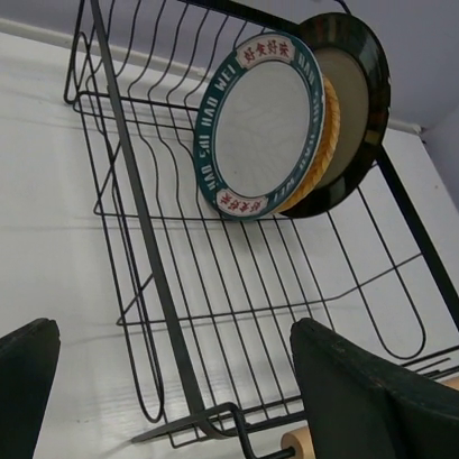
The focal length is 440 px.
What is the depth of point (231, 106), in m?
0.515
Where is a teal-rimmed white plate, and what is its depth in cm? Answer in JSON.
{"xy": [259, 122], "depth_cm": 48.1}
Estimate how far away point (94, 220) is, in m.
0.456
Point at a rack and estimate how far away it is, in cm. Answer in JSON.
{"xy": [212, 288], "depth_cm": 48.6}
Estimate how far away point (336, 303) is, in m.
0.562
